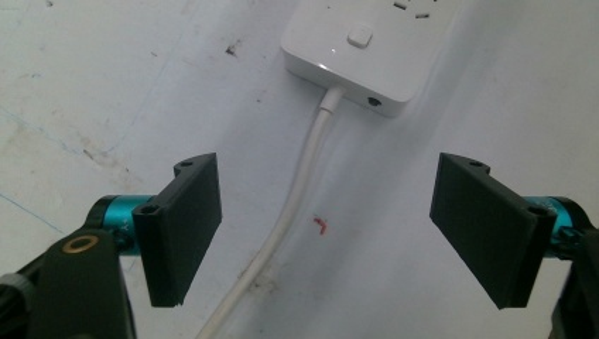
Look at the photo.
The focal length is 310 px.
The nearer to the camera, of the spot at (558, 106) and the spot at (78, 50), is the spot at (558, 106).
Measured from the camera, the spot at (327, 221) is 20 cm away.
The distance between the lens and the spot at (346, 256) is 19 cm.
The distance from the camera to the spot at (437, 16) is 18 cm.
